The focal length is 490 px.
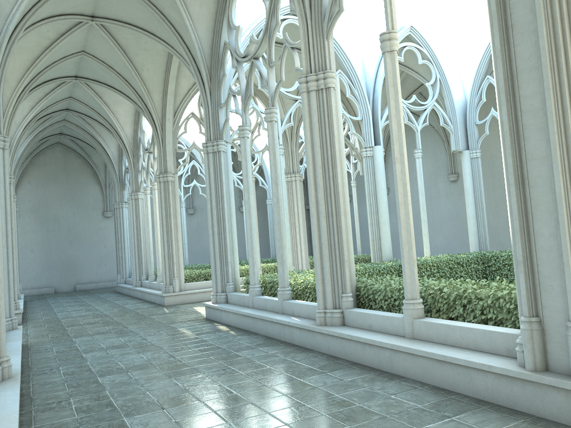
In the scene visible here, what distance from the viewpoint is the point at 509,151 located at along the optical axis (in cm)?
427

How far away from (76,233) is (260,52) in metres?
20.0

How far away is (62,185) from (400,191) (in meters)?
23.9

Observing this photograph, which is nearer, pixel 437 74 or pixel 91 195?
pixel 437 74

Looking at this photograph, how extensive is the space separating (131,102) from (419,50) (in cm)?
922

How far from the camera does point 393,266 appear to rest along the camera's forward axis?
12.4m

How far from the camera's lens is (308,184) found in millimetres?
7342

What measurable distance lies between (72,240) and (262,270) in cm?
1328

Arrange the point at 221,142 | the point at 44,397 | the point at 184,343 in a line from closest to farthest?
the point at 44,397 < the point at 184,343 < the point at 221,142

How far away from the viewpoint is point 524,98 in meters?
4.21

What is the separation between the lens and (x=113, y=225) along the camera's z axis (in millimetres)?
26896

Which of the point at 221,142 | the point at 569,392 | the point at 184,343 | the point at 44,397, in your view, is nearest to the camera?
the point at 569,392

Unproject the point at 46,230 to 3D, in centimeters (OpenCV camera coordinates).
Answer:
(-1227, 84, 2534)

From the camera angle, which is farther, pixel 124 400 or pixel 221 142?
pixel 221 142

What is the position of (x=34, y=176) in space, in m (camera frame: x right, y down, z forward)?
(-12.86, -1.90, 25.31)

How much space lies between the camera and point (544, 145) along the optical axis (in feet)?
13.4

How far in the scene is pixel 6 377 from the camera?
17.3 ft

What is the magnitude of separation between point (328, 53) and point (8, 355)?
620cm

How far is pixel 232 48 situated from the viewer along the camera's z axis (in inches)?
413

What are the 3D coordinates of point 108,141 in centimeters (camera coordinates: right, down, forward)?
(-790, -325, 2206)

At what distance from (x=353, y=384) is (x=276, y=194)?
4.25 m

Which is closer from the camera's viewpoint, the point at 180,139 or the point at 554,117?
the point at 554,117

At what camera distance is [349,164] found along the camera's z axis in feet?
70.2
